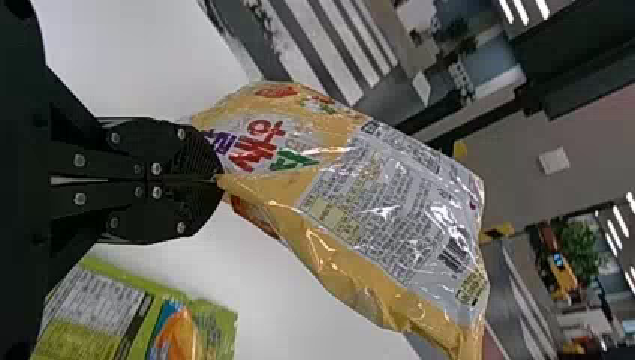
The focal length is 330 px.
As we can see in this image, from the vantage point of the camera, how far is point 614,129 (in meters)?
1.706

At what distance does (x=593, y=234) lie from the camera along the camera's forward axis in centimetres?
757.7

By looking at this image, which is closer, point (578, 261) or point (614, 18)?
point (614, 18)

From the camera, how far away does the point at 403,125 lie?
7.946 ft

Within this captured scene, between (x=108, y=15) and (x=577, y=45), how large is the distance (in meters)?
1.316

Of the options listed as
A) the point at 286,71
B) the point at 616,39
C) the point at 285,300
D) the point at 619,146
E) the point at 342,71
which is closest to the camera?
the point at 285,300

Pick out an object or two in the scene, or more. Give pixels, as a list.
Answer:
- yellow bag (390, 215)

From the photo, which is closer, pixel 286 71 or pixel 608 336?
pixel 286 71

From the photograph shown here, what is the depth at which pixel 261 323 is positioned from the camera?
0.403 m

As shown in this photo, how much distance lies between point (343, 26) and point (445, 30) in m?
10.873

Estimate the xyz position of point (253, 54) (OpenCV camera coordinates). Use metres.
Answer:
(-0.433, -0.780, 2.045)

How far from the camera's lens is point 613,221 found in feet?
24.088

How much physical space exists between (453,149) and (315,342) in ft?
5.894

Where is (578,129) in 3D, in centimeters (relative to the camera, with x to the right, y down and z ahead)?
(140.1, -26.7, 176.3)

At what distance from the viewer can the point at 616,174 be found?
1.760 meters

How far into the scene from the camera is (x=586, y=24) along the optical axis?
1053mm

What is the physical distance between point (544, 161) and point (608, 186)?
35.0cm

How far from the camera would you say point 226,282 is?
38.7cm
